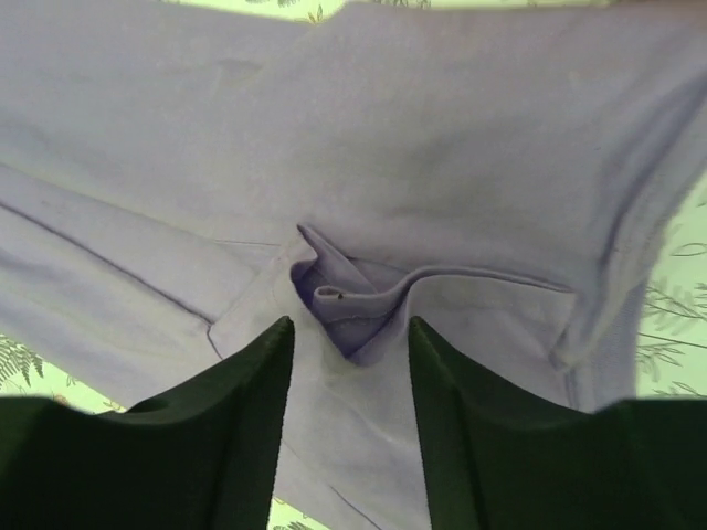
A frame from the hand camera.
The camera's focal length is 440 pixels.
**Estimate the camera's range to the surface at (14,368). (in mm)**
Roughly 327 mm from the viewpoint.

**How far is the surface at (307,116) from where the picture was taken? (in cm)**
Somewhere near 20.4 cm.

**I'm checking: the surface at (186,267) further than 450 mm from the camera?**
No.

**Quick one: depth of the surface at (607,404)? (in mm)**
185 mm from the camera.

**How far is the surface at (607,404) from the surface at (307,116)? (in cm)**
18.6 cm or so.

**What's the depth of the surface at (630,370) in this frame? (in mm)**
The camera is 178 mm from the surface at (630,370).

